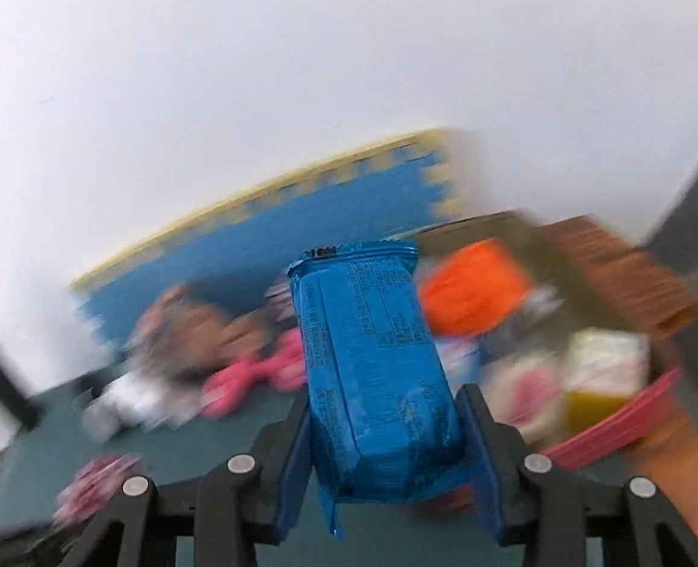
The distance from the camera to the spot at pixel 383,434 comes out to 0.097 meters.
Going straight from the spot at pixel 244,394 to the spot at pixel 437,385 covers 0.242 meters.
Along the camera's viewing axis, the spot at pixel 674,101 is 0.358 meters out.
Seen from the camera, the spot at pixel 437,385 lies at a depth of 0.107 meters.
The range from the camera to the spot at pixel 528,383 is 0.177 meters.
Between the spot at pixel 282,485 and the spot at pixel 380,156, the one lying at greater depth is the spot at pixel 380,156.
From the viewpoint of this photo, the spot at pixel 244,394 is 0.308 meters away.
